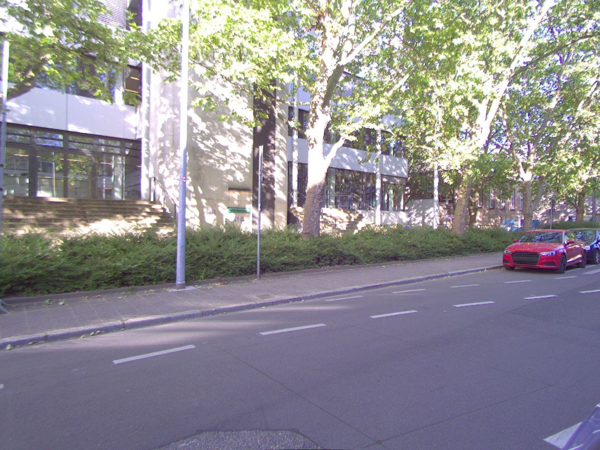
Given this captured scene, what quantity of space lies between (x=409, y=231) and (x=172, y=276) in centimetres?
1059

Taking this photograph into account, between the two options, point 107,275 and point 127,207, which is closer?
point 107,275

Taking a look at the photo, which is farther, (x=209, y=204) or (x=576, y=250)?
(x=209, y=204)

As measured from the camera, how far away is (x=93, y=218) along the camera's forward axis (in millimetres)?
13585

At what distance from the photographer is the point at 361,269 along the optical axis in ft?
36.5

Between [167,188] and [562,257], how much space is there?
15.3 metres

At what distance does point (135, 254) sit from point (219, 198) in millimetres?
9447

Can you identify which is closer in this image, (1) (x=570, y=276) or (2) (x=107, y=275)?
(2) (x=107, y=275)

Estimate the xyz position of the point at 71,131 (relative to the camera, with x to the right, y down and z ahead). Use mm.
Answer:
(-11031, -4350, 18217)

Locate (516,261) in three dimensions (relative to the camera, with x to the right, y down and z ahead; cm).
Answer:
(729, 120, 1237)

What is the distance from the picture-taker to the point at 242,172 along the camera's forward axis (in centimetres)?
1821

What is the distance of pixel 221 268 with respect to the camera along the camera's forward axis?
9089 mm

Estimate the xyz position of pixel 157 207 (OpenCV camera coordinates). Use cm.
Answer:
(-604, -70, 1592)

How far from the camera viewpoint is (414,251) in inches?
538

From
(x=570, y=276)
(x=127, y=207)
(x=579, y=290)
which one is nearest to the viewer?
(x=579, y=290)

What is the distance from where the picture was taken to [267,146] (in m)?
19.1

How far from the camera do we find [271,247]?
10.4 meters

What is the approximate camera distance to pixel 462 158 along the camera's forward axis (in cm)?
1489

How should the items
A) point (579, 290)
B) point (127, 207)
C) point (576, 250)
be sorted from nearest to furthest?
point (579, 290) → point (576, 250) → point (127, 207)

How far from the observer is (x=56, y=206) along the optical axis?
13.7 meters

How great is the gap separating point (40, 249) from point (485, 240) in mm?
16715

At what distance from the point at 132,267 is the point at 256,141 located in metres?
12.0

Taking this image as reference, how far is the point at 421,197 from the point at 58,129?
36475 mm
